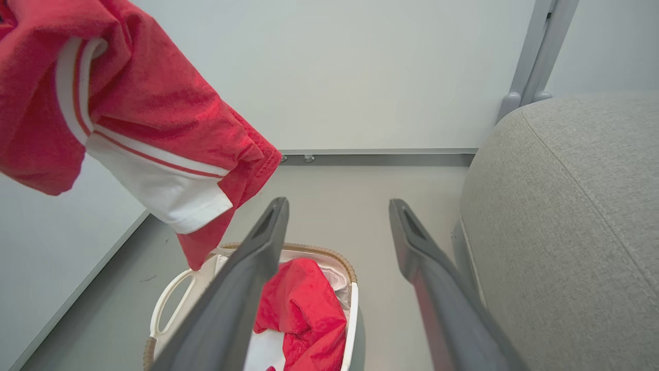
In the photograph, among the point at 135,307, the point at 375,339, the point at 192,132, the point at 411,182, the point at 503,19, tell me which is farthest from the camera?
the point at 411,182

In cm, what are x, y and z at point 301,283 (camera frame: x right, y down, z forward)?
(-4.3, 15.5, 39.6)

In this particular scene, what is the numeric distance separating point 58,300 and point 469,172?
848 mm

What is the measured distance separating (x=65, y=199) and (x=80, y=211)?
0.127 ft

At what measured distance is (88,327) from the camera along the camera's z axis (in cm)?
53.6

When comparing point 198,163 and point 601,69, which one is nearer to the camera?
point 198,163

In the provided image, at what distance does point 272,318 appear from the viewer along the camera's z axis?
1.406 ft

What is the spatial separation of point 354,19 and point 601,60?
1.758ft

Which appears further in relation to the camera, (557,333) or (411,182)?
(411,182)

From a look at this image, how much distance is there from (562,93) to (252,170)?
72.2cm

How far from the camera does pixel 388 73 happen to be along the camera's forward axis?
608 millimetres

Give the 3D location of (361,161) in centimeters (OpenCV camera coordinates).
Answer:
(10.9, -7.6, 84.7)

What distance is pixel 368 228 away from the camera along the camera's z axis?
63.4cm

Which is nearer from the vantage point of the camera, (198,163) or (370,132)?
(198,163)

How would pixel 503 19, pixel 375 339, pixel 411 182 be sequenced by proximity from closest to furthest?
pixel 375 339 → pixel 503 19 → pixel 411 182

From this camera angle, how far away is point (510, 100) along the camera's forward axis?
588 millimetres

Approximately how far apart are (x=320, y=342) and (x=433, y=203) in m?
0.473

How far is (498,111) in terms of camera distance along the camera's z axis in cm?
62.2

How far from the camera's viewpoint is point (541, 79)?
555 mm

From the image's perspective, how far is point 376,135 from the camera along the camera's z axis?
2.384ft

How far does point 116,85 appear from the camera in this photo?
156mm

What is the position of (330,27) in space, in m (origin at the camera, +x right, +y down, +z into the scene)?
(0.005, -0.354, 0.563)

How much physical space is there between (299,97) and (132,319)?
0.658m
